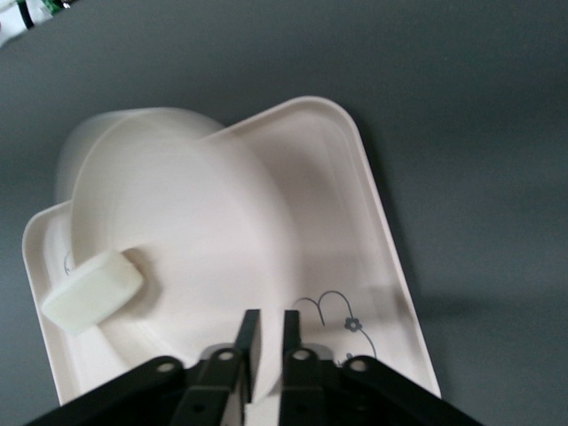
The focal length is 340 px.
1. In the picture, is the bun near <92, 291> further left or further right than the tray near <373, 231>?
left
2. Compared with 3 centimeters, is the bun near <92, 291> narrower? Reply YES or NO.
NO
